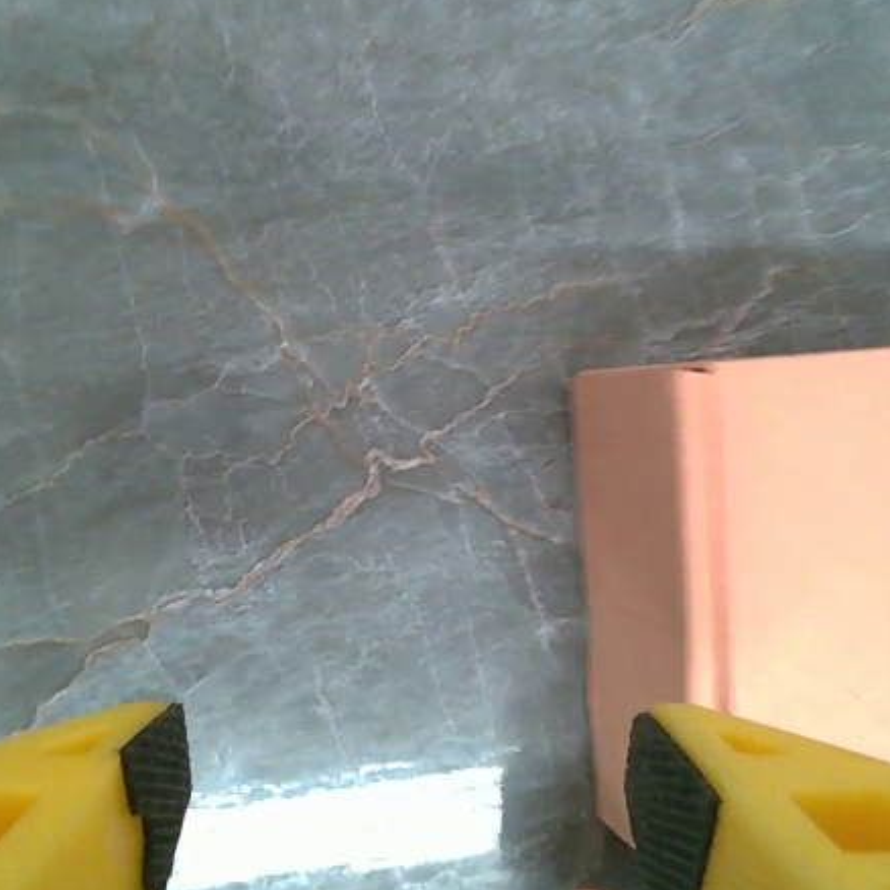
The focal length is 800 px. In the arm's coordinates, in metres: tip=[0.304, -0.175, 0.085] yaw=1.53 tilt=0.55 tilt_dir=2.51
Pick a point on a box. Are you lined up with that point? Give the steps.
Box: at (858, 545)
Going straight down, the gripper lands at: (301, 616)
Offset right in the image ≈ 0.094 m
Offset up in the image ≈ 0.014 m
Image right, in the arm's axes = (cos(yaw), sin(yaw)) = (cos(1.53), sin(1.53)) = (0.041, 0.999)
Image up, in the arm's axes = (-sin(yaw), cos(yaw)) = (-0.999, 0.041)
Move = offset right * image right + offset up * image up = 0.094 * (0.041, 0.999) + 0.014 * (-0.999, 0.041) = (-0.010, 0.094) m
Target = tip + move = (0.304, -0.175) + (-0.010, 0.094) = (0.294, -0.081) m
Length of the move = sqrt((-0.010)^2 + 0.094^2) = 0.095 m
Lined up (within 0.02 m)? 0.095 >= 0.02, so no
